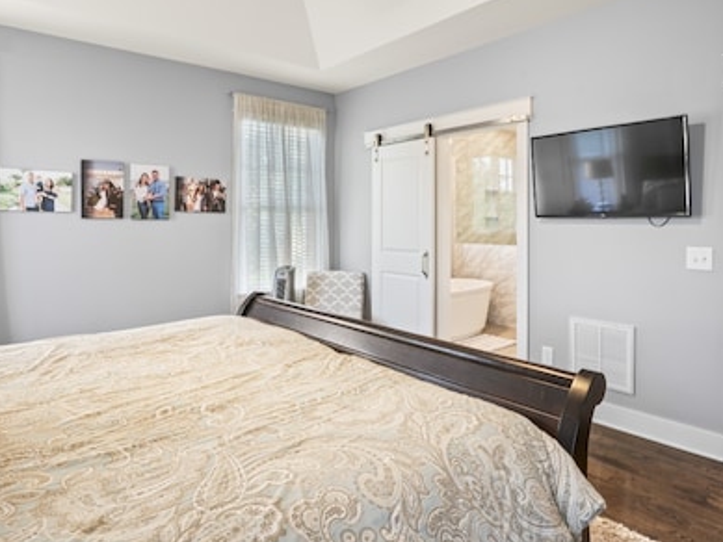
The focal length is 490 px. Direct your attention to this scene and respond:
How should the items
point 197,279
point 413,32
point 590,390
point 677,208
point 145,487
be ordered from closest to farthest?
point 145,487
point 590,390
point 677,208
point 413,32
point 197,279

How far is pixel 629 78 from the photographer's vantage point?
9.63ft

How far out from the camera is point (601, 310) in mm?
3221

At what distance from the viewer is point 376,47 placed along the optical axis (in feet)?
12.2

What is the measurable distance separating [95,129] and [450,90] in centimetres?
286

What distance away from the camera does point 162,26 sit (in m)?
3.42

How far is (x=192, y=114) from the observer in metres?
4.25

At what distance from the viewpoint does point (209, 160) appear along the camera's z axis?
14.3ft

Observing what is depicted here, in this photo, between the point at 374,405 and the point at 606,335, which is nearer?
the point at 374,405

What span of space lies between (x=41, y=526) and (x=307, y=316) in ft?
5.33

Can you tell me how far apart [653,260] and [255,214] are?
331 centimetres

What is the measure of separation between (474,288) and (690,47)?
3.31 m

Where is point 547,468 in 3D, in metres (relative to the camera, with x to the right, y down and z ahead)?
(0.51, 0.53, 1.39)

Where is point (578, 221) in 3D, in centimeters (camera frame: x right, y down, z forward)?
(149, -35, 329)

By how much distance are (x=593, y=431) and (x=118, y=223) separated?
382cm

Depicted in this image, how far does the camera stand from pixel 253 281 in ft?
15.5

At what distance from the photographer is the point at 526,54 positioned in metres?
3.42

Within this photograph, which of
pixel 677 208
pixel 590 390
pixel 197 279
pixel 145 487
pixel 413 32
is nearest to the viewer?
pixel 145 487

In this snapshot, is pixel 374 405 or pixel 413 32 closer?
pixel 374 405

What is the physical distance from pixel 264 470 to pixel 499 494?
23.2 inches

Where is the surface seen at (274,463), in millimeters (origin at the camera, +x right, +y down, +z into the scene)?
(-200, 437, 1193)

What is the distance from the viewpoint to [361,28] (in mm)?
3664

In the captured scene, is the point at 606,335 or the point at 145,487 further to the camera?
the point at 606,335
